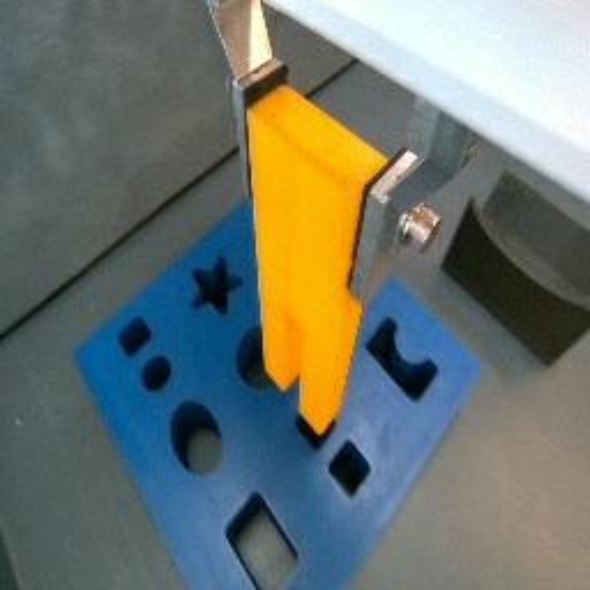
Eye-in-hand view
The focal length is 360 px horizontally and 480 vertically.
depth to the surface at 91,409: 31.3 cm.
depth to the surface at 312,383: 20.5 cm.
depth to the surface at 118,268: 37.7 cm.
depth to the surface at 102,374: 27.2 cm.
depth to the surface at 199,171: 42.5 cm.
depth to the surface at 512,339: 33.6 cm.
